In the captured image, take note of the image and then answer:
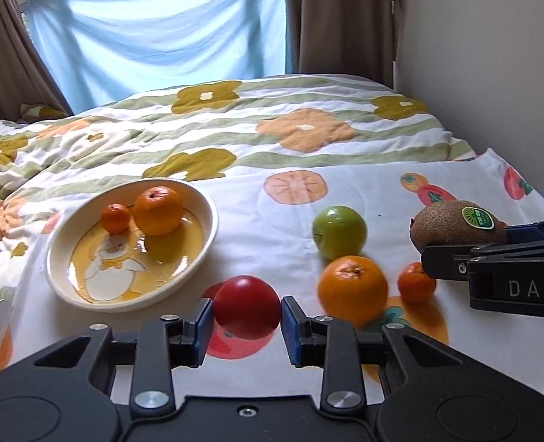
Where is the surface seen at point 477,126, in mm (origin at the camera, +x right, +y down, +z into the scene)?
(738, -338, 959)

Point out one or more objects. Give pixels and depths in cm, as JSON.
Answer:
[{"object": "red tomato", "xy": [247, 307], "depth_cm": 14.0}, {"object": "kiwi", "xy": [455, 226], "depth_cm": 16.0}, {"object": "wall", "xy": [493, 39], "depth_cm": 74.0}, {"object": "small tangerine", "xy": [115, 218], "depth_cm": 34.3}, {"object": "green fruit", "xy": [339, 232], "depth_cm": 29.9}, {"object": "blue sheet", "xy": [162, 34], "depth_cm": 133.2}]

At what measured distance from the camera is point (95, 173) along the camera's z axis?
84.4 centimetres

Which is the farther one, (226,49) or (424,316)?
(226,49)

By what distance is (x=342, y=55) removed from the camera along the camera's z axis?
141.3cm

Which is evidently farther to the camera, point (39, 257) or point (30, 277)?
point (39, 257)

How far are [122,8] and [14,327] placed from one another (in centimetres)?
154.1

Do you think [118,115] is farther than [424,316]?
Yes

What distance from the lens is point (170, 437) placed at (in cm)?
4.8

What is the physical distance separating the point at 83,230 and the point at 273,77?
1128 mm

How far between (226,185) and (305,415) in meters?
0.391

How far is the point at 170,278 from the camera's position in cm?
30.2

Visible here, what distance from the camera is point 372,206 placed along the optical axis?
38.8 cm

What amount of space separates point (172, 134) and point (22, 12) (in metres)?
1.201

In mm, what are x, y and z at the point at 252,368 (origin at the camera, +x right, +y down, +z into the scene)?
(-14, 117, 241)

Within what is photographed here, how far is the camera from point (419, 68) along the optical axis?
47.89 inches

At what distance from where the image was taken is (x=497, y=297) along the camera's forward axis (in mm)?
99

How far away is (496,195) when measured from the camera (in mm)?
402
